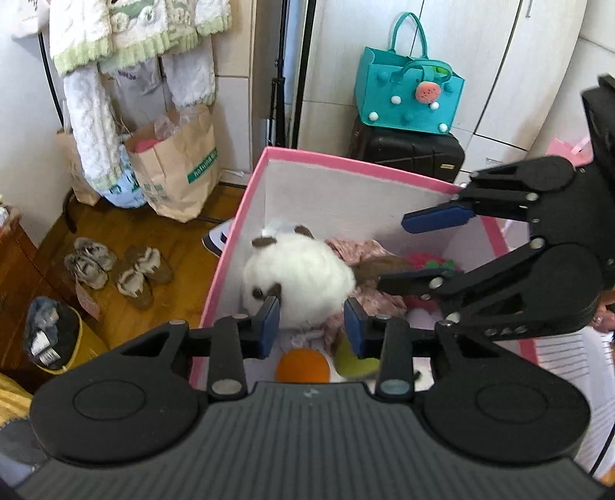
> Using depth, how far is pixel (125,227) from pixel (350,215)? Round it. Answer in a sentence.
Pixel (125,227) and pixel (350,215) are 1.16 metres apart.
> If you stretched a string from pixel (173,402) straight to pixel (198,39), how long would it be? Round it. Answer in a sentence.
The 3D distance between pixel (173,402) and pixel (198,39) comes to 0.93 metres.
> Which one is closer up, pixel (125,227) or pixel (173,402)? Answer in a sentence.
When pixel (125,227) and pixel (173,402) are compared by distance to the camera, the closer is pixel (173,402).
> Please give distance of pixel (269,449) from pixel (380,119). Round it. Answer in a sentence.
As the crow flies, pixel (269,449) to pixel (380,119) is 0.83 metres.
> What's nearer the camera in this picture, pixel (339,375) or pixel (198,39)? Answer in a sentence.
Of pixel (339,375) and pixel (198,39), the one in front from the camera's view is pixel (339,375).
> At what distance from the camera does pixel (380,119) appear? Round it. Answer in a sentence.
The range from the camera to pixel (380,119) is 0.75 metres.
